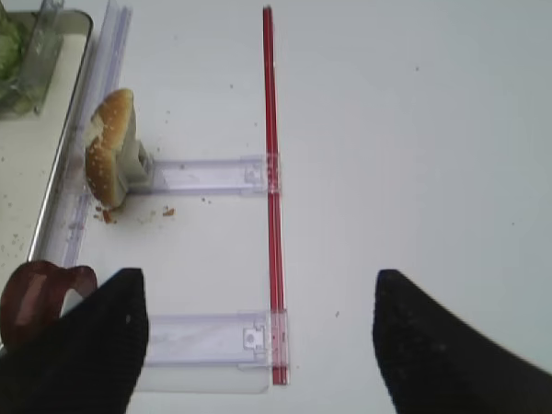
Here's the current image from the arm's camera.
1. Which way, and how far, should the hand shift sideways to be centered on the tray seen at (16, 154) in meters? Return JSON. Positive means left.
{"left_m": 0.224}
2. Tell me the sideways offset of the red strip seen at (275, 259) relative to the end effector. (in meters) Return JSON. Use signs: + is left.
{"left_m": -0.013}
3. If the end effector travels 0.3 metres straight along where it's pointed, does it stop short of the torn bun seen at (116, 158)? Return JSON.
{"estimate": false}
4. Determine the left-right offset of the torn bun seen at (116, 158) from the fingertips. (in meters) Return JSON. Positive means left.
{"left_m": 0.103}
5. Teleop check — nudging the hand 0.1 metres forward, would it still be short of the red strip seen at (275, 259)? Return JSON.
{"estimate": true}
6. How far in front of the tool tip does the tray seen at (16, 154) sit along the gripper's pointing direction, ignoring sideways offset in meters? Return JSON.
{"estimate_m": 0.300}
